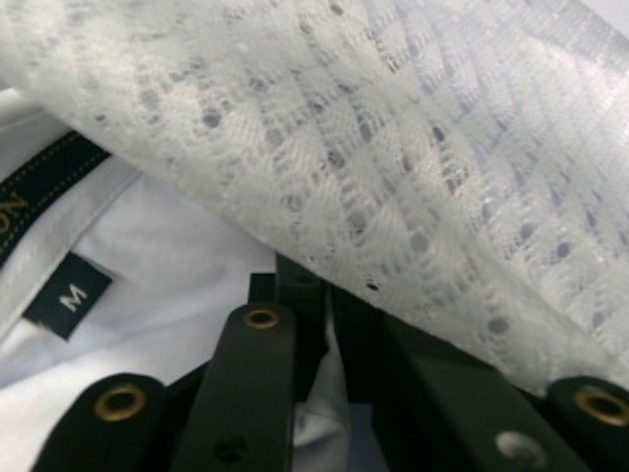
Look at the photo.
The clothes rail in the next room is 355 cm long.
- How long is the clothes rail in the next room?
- The clothes rail is 355 cm long.
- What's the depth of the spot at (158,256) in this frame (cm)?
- 13.7 centimeters
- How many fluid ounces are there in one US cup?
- 8 fluid ounces
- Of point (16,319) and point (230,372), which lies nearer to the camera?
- Point (230,372)
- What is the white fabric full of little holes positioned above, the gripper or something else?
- The holey white fabric is above the black gripper fingers.
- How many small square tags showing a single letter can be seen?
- There is one small square tag showing a single letter.
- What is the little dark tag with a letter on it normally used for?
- Showing the clothing size
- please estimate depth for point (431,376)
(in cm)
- 6.2 centimeters
